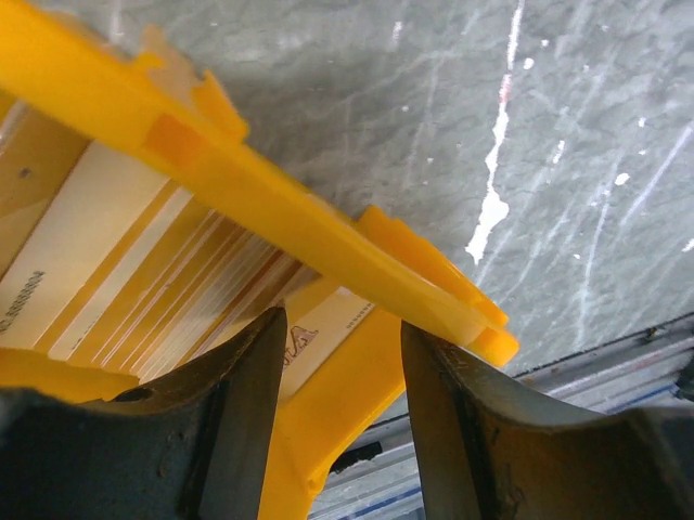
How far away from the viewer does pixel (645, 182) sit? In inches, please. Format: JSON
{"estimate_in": 8.9}

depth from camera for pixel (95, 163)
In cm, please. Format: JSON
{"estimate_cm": 11.4}

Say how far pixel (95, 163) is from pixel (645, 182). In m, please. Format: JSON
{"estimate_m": 0.256}

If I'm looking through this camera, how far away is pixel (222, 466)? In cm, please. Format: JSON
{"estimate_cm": 8.0}

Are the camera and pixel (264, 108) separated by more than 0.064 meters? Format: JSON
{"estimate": true}

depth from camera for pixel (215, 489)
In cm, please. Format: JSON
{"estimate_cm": 7.6}

